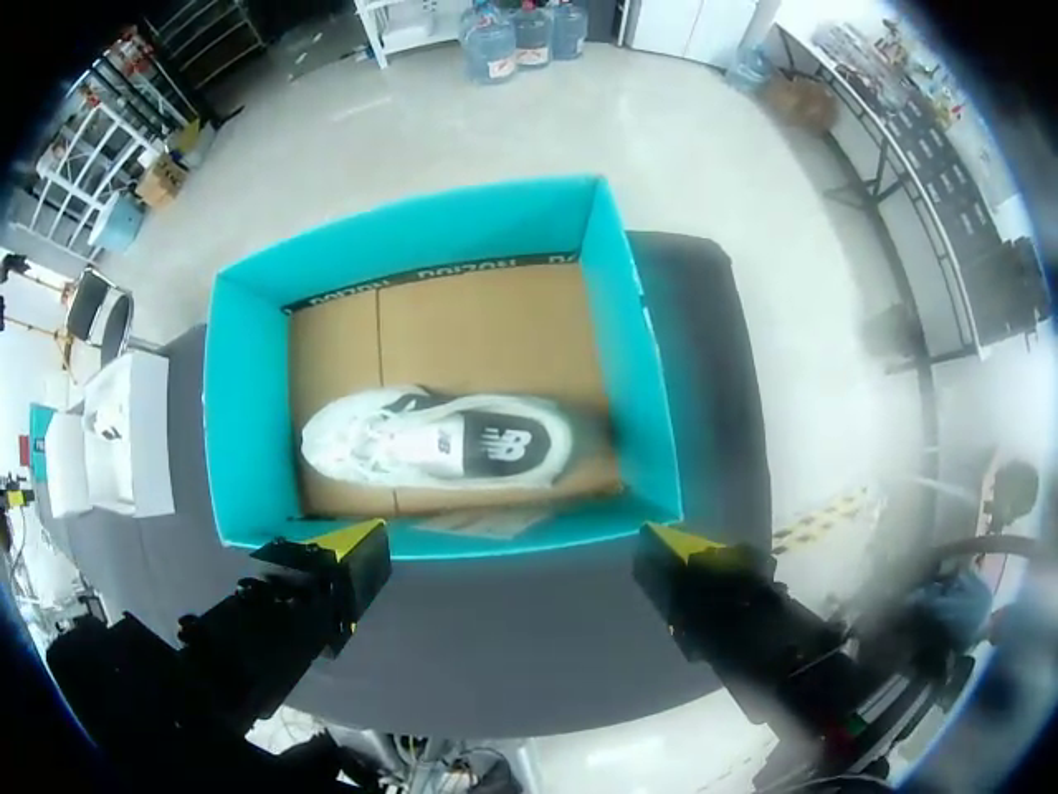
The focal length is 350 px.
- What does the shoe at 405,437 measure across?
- 8.2 cm
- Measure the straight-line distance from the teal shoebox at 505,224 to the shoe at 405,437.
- 22.1 cm
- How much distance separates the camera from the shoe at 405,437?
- 29.5 cm
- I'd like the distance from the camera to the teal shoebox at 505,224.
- 30.9 cm
